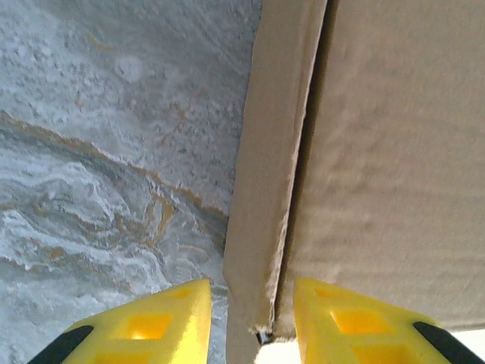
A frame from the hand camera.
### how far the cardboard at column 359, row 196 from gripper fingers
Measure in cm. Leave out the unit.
5.4

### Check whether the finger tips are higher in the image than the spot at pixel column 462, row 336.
yes

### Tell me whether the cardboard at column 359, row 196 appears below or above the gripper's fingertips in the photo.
above

